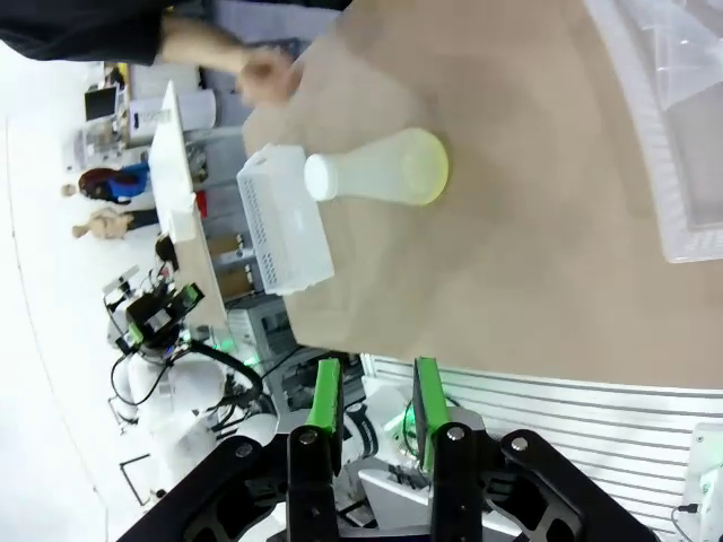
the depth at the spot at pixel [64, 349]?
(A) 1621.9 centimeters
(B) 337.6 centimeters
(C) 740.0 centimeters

B

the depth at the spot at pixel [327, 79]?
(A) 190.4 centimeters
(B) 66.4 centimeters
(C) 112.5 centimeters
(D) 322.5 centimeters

B

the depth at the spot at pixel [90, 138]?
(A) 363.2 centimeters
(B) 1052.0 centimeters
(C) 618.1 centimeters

A

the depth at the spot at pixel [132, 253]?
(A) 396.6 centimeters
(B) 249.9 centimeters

A

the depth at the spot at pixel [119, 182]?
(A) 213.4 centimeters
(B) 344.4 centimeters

B

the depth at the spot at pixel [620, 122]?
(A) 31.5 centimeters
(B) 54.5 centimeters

A

